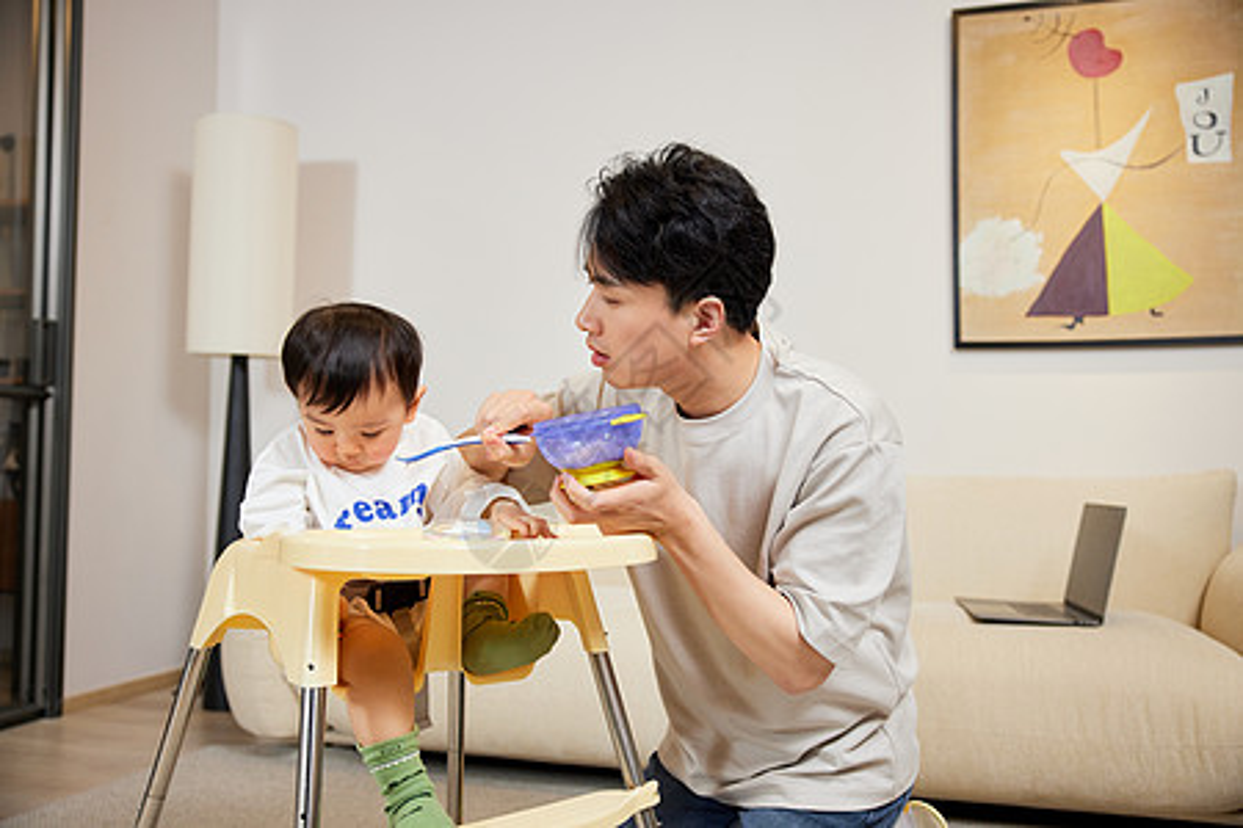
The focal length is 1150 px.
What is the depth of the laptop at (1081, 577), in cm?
239.5
